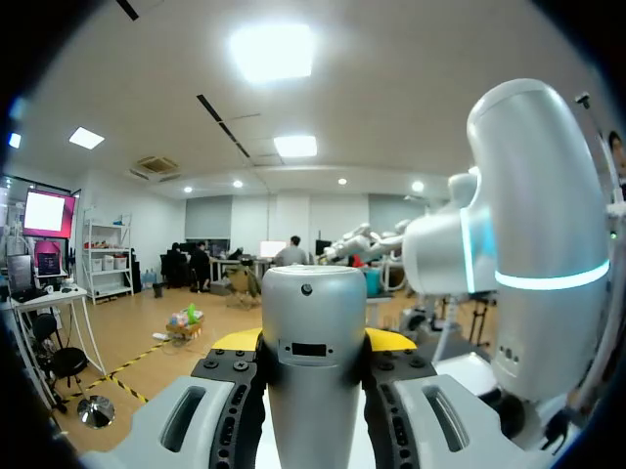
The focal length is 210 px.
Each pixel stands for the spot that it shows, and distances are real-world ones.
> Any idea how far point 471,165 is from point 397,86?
About 8.7 ft
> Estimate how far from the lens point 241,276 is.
About 10.8 ft
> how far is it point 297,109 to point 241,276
About 8.8 ft
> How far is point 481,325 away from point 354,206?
About 12.7 ft
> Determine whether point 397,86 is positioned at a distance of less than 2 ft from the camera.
No
